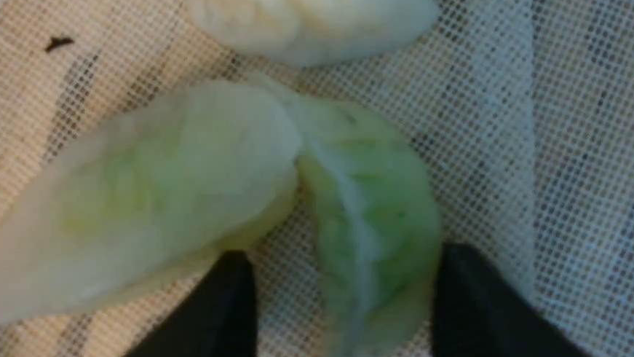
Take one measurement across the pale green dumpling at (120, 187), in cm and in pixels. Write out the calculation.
True size ≈ 2.8 cm
Opposite edges: (94, 130), (165, 282)
Size in the image = sqrt((165 - 94)^2 + (282 - 130)^2) = 168 px
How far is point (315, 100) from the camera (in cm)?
10.8
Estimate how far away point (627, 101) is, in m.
0.115
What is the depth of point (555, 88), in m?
0.116
